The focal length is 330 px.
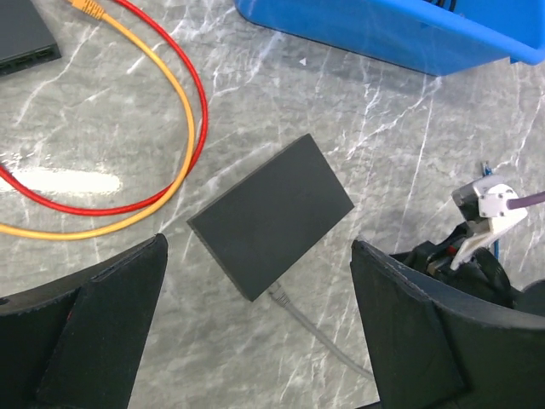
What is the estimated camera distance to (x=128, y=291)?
0.111m

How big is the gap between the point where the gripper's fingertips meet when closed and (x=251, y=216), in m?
0.178

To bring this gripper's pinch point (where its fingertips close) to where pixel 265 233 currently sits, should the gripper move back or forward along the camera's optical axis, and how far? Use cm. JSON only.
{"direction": "forward", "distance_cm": 18.2}

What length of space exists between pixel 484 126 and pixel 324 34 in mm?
329

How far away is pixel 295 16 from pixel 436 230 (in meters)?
0.337

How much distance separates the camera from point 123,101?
307 mm

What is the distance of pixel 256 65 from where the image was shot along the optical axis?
367 mm

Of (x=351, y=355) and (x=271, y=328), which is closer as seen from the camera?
(x=271, y=328)

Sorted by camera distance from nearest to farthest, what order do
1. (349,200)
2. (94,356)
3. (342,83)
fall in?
(94,356), (349,200), (342,83)

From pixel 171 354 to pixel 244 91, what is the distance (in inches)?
10.86

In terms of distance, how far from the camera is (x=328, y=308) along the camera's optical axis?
387 mm

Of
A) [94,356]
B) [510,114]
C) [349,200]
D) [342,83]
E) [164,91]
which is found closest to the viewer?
[94,356]

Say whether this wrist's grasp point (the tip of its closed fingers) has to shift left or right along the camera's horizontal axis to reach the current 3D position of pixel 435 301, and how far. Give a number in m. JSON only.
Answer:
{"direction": "right", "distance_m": 0.046}

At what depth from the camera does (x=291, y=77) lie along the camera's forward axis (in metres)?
0.385

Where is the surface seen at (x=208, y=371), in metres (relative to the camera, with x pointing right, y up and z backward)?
(-0.062, -0.161, -0.325)

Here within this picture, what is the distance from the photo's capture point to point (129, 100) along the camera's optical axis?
309 millimetres

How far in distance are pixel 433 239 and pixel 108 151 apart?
421 millimetres

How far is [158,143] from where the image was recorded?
0.318m

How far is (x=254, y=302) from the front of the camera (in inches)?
13.76

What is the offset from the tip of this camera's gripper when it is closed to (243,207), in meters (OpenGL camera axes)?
(-0.021, 0.017, -0.174)

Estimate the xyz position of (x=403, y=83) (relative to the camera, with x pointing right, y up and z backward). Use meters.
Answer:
(0.183, 0.171, -0.461)

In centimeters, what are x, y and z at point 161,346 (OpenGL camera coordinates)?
(-10.2, -13.0, -30.8)

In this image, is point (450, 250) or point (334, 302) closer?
point (450, 250)

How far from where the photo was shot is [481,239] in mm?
286

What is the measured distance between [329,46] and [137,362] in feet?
1.332

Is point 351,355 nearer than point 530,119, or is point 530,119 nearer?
point 351,355

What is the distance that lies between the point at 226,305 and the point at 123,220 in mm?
130
